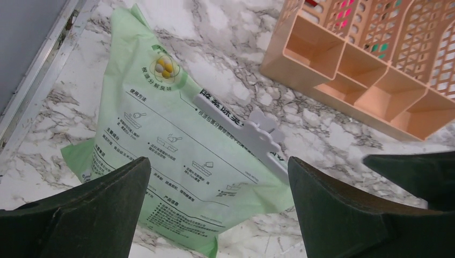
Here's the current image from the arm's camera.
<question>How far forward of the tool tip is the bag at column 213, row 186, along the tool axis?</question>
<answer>Along the gripper's pointing direction, the bag at column 213, row 186 lies ahead of the fingertips by 1.4 in.</answer>
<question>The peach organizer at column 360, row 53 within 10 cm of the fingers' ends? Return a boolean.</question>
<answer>false</answer>
